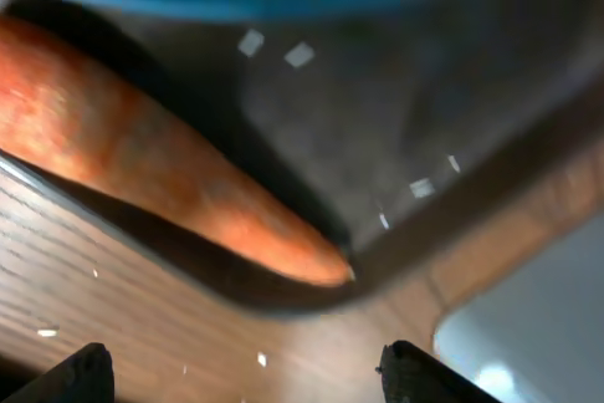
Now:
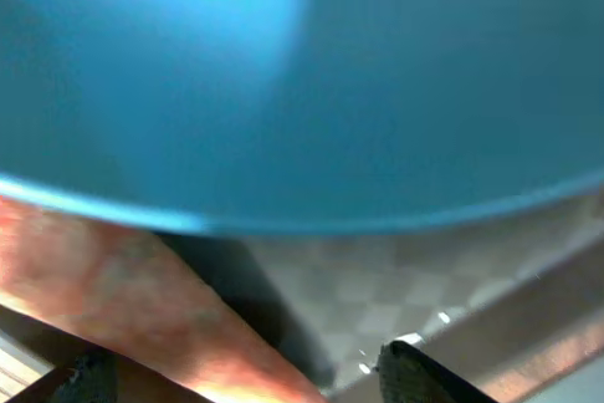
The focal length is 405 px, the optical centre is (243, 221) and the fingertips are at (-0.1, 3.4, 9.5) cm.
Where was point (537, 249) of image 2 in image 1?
[540, 84]
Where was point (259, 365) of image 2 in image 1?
[272, 225]
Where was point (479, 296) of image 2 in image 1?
[486, 141]
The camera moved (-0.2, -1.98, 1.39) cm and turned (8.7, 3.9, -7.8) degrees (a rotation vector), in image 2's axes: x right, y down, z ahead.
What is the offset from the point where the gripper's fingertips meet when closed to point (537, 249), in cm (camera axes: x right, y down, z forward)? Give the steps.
Match in image 1: (540, 84)
Lens distortion: small
Without the rotation = (540, 84) rotated by (-8.7, -3.9, 7.8) degrees = (502, 190)
Shift in y = 190 - 249 = -59 px
Pixels from centre = 190 - 221 = -31 px
Depth = (focal length · move down - pixels from centre · move ahead) / shift = (405 · (-1.98) - (-31) · 1.39) / (-59) = (-801.9 - (-43.09)) / (-59) = -758.81 / (-59) = 12.9 cm
Right of the camera = (x - centre x) · depth / focal length = (537 - 243) · 12.9 / 405 = 9.4 cm
Down from the camera = (y - centre y) · depth / focal length = (249 - 221) · 12.9 / 405 = 0.9 cm
Offset = (right, down, depth) - fingertips = (9.4, 0.9, 12.9) - (-0.1, 3.4, 9.5) = (9.5, -2.5, 3.4) cm
Between the fingers? no
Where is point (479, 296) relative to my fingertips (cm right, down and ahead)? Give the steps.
Match in image 1: (486, 141)
Lens distortion: small
Without the rotation = (486, 141) rotated by (-8.7, -3.9, 7.8) degrees = (451, 235)
Shift in y = 235 - 296 = -61 px
Pixels from centre = 235 - 221 = 14 px
Depth = (focal length · move down - pixels from centre · move ahead) / shift = (405 · (-1.98) - 14 · 1.39) / (-61) = (-801.9 - 19.46) / (-61) = -821.36 / (-61) = 13.5 cm
Right of the camera = (x - centre x) · depth / focal length = (479 - 243) · 13.5 / 405 = 7.9 cm
Down from the camera = (y - centre y) · depth / focal length = (296 - 221) · 13.5 / 405 = 2.5 cm
Offset = (right, down, depth) - fingertips = (7.9, 2.5, 13.5) - (-0.1, 3.4, 9.5) = (8.0, -0.9, 4.0) cm
Between the fingers? no
